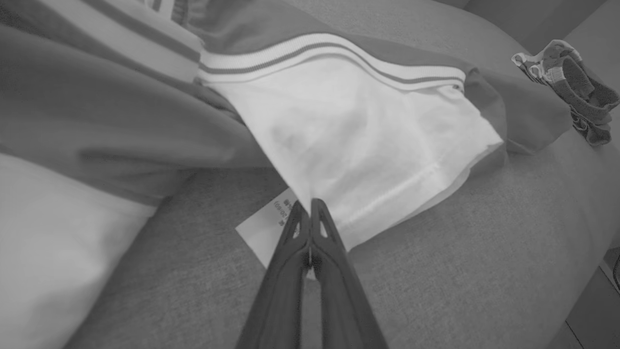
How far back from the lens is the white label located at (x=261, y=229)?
12.0 cm
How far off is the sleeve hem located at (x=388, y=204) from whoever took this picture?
12.3 cm
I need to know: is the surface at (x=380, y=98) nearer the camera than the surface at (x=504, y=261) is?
yes
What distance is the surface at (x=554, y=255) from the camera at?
20.4 cm
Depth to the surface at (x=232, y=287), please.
10.4 cm
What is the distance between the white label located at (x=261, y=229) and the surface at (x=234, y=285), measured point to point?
2.8 cm
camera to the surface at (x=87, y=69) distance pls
7.0 cm
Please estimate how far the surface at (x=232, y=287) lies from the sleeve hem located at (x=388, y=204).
8.3 cm
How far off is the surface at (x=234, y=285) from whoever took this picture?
10.5 cm
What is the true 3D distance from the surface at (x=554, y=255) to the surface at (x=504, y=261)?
7.9 cm
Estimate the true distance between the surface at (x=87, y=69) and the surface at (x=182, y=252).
7.4 cm
